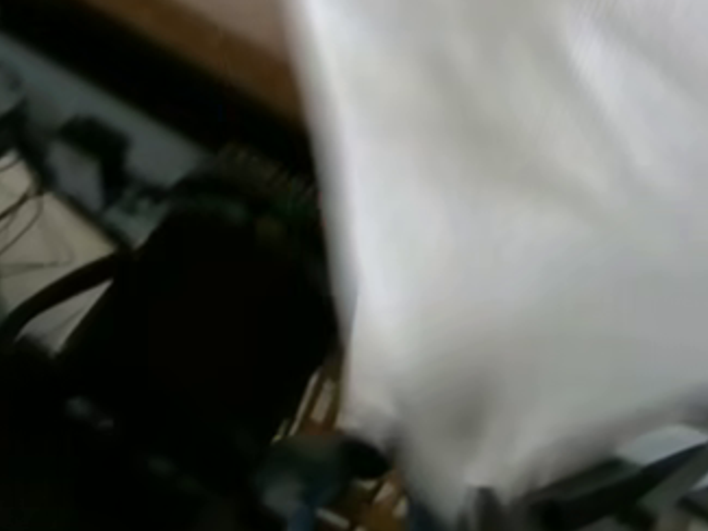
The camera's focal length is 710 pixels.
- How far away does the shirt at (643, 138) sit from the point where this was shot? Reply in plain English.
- Seen from the camera, the shirt at (643, 138) lies at a depth of 145 mm.
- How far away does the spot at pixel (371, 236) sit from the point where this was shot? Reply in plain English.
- Seen from the camera, the spot at pixel (371, 236) lies at a depth of 182 mm.
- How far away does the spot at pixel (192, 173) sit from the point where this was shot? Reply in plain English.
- Seen from the camera, the spot at pixel (192, 173) lies at a depth of 203 mm.
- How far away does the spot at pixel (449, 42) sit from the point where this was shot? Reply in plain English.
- Seen from the camera, the spot at pixel (449, 42) lies at a depth of 149 mm.
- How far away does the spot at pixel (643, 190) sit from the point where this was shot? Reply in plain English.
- Seen from the camera, the spot at pixel (643, 190) lies at a depth of 151 mm.
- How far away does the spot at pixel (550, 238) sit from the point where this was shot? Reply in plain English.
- Seen from the camera, the spot at pixel (550, 238) lies at a depth of 165 mm.
